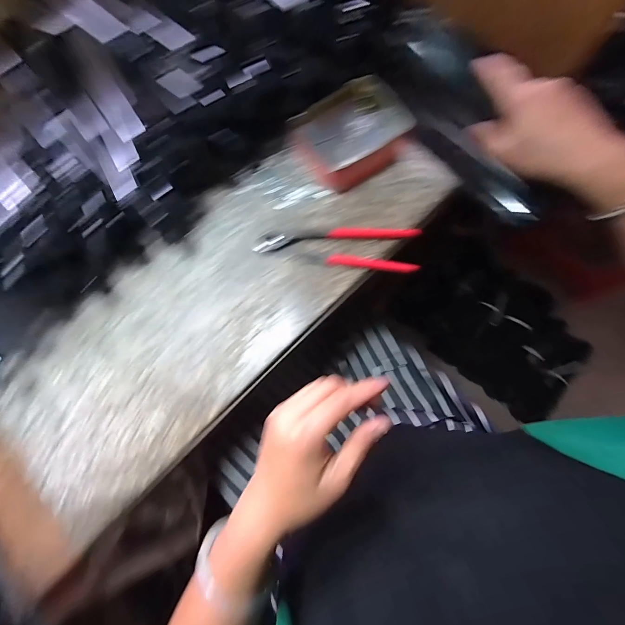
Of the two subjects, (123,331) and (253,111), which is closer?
(253,111)

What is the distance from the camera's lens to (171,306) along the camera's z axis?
39.2cm

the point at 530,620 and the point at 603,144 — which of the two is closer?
the point at 530,620

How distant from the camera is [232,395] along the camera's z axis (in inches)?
14.53

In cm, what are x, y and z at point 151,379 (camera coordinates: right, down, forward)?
(-19.7, 8.2, 37.3)

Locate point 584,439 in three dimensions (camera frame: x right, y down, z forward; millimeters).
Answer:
(243, 113, 273)

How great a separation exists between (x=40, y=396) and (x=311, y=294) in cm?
36.0

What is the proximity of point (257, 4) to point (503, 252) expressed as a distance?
39.04 inches

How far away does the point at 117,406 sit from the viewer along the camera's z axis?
14.59 inches

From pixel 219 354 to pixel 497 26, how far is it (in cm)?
51.4

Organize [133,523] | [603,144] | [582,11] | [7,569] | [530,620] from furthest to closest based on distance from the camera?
1. [133,523]
2. [7,569]
3. [582,11]
4. [603,144]
5. [530,620]

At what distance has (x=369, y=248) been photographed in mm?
401

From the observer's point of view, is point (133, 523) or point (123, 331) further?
point (133, 523)

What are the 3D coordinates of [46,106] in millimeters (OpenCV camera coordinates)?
(-307, -238, 352)

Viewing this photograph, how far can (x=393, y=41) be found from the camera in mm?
426

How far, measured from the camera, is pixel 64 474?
355 millimetres

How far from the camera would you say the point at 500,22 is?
0.36 meters

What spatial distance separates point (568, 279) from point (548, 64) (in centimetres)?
87.6

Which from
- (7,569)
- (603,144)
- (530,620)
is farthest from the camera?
(7,569)

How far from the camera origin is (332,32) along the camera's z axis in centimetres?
38.7

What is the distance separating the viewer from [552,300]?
1.06m

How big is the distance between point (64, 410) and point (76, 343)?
0.266 ft

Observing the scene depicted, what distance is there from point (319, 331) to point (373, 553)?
36.5 cm
